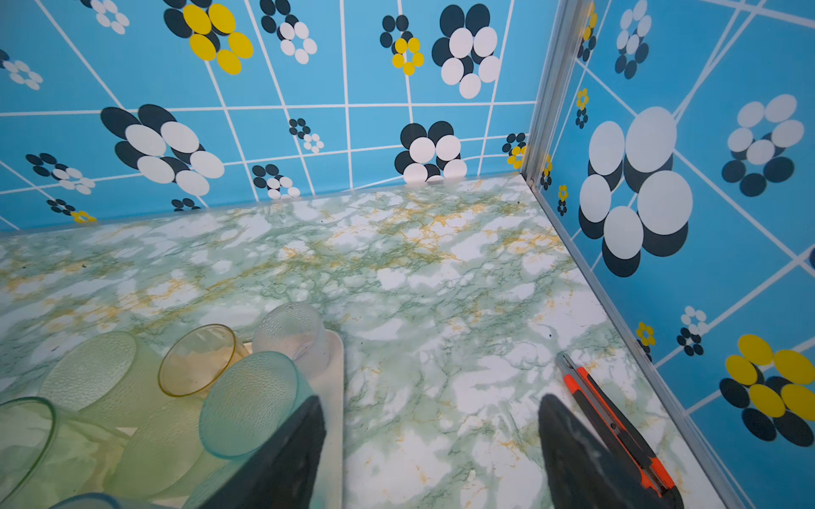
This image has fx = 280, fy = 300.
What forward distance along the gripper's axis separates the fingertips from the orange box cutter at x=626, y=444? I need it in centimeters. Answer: 11.6 cm from the fingertips.
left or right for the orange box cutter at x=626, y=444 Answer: For the orange box cutter at x=626, y=444, it's right.
